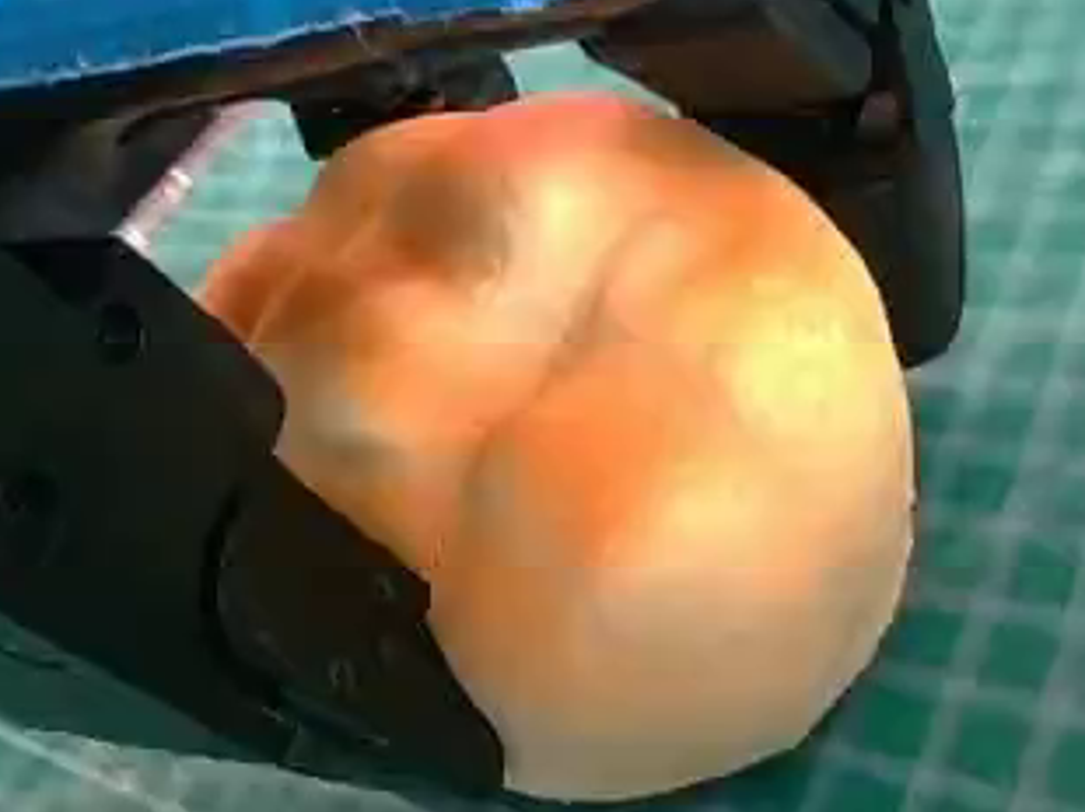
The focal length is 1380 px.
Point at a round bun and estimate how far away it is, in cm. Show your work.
Location: (582, 355)
Endpoints: (407, 122), (820, 717)
Size in the image = sqrt((820 - 407)^2 + (717 - 122)^2) = 724 px
True size ≈ 6.4 cm
Depth = focal length * true size / size in the image = 1380 * 6.4 / 724 = 12.2 cm
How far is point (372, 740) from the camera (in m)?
0.096
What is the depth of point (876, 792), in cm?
12.9
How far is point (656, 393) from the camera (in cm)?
11.6
